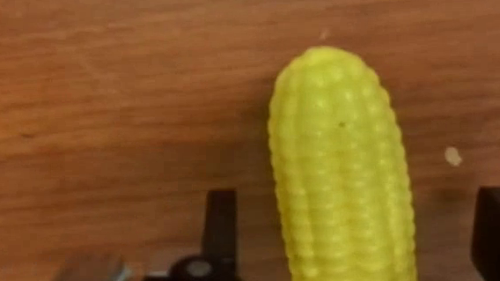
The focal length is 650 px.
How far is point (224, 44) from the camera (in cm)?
18.2
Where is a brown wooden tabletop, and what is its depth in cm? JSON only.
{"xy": [37, 58], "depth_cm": 18.5}
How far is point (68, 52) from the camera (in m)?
0.184
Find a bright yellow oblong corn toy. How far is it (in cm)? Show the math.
Location: (346, 191)
Endpoints: (279, 219), (411, 198)
Apparent span = sqrt((411 - 279)**2 + (219 - 198)**2) = 134 px
True span ~ 3.6 cm
Depth = focal length * true span / apparent span = 650 * 3.6 / 134 = 17.5 cm
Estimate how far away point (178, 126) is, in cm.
18.8
